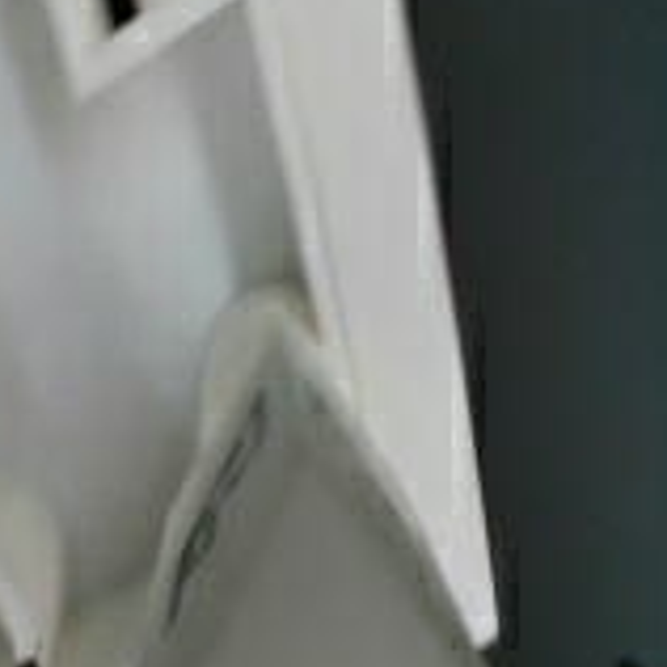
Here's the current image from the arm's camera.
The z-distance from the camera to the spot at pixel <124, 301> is 147 millimetres.
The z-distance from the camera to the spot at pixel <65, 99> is 139 millimetres.
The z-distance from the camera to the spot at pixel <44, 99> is 138 millimetres.
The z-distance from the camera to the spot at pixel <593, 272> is 169 millimetres.
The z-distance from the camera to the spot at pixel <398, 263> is 130 millimetres.
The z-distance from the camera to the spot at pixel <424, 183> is 128 millimetres.
